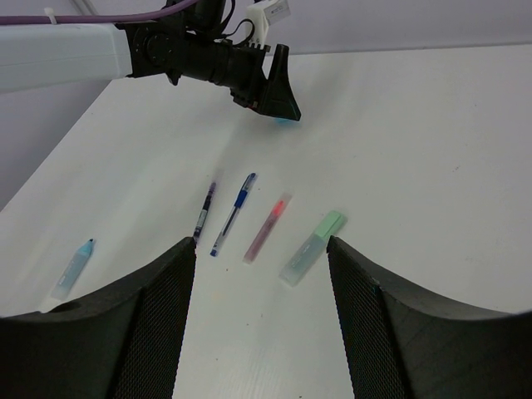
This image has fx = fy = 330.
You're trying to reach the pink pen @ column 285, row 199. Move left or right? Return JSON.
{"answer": "right"}

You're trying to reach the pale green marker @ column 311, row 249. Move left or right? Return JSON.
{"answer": "right"}

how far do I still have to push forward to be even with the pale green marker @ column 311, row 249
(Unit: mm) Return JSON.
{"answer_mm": 149}

